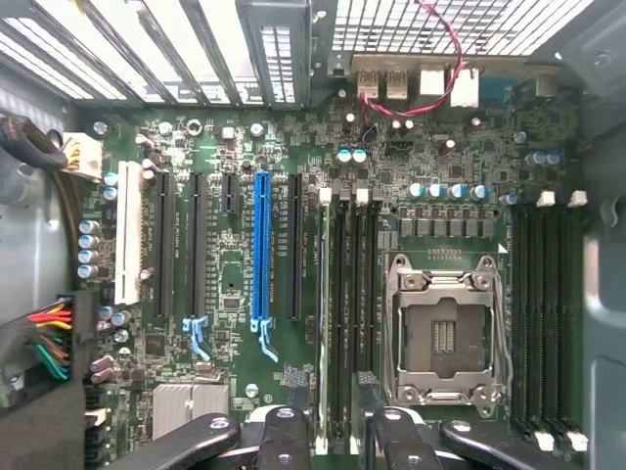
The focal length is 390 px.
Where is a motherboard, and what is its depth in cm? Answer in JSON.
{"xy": [284, 254], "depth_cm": 24.5}
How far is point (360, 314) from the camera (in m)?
0.24
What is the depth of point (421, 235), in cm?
24.5
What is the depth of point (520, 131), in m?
0.25
